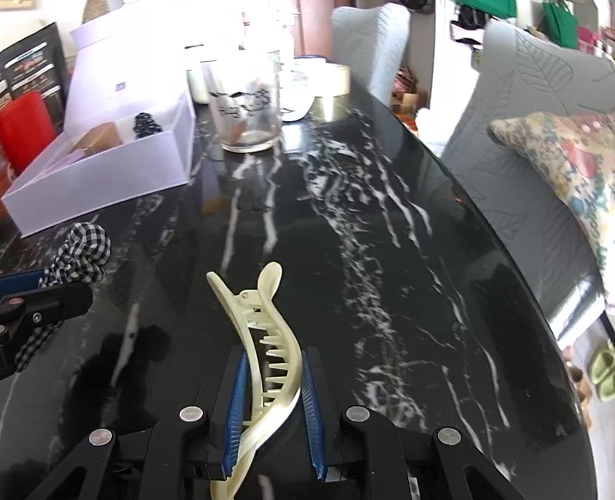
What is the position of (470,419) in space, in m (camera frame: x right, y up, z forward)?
(0.083, -0.079, 0.115)

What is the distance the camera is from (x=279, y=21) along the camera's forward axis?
19.27 inches

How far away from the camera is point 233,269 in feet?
0.625

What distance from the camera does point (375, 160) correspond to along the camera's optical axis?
29.6 centimetres

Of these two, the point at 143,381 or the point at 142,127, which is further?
the point at 142,127

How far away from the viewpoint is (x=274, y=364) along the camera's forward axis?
103 millimetres

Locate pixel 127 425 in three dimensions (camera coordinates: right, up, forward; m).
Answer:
(-0.088, -0.087, 0.113)

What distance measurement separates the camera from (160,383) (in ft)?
0.433

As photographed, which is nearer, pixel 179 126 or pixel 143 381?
pixel 143 381

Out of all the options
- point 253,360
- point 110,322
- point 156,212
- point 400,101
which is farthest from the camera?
point 400,101

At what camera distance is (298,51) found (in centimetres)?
326.1

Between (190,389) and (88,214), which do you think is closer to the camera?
(190,389)

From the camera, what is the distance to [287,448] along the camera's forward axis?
0.367ft

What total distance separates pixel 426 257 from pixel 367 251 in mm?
41

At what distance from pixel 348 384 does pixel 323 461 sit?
78mm

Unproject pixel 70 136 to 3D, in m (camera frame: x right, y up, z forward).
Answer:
(-0.380, 0.201, 0.362)

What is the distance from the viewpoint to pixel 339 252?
0.656 feet

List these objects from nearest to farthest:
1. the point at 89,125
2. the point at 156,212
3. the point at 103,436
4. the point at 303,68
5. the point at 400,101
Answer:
the point at 103,436, the point at 156,212, the point at 89,125, the point at 303,68, the point at 400,101

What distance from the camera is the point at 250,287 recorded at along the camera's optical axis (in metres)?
0.179

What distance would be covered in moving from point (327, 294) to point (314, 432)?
0.107 meters

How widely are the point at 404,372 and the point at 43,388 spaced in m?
0.214

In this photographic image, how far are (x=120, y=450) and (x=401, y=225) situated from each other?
0.215 metres

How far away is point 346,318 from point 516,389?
10.8cm
